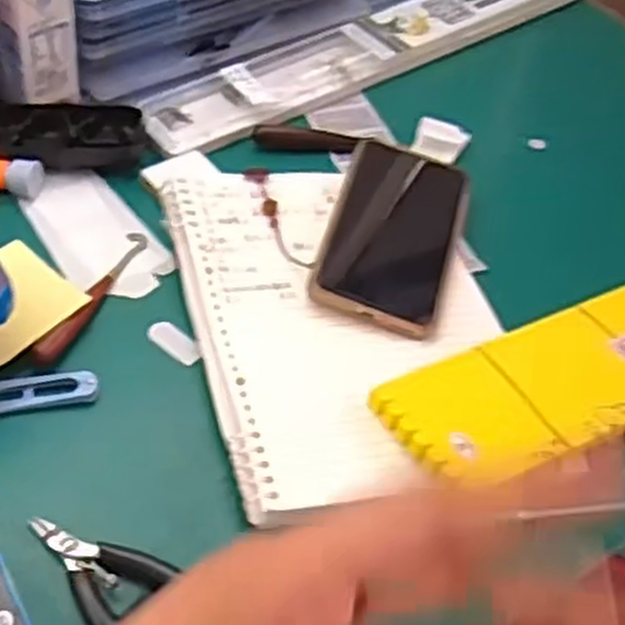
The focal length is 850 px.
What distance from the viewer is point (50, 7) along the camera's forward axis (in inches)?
23.63

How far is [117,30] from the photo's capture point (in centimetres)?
64.4

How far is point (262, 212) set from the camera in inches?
23.02

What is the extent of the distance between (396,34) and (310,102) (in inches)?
4.16

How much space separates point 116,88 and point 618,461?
445 millimetres

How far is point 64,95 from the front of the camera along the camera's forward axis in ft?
2.10

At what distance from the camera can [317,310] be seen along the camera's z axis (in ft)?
1.76

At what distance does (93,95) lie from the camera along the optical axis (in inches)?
26.18

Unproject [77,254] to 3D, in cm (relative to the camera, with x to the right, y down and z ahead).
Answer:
(-15.9, -3.8, 56.8)

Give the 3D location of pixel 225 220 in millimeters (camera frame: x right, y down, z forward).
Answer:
(-59, -58, 571)

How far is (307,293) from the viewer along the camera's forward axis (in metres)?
0.54

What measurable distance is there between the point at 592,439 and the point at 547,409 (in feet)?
0.09

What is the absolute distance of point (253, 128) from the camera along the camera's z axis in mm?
670

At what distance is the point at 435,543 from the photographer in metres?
0.20

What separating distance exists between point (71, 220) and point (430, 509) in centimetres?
45.4

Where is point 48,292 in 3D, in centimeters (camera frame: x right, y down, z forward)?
(-16.4, -1.3, 51.8)
